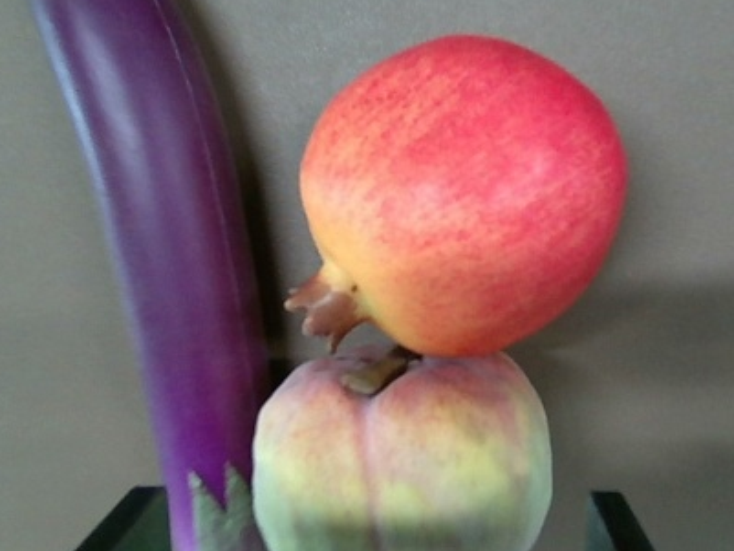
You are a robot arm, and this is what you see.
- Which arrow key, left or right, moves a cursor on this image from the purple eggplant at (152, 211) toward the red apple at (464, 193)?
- Right.
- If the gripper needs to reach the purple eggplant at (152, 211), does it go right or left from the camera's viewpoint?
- Left.
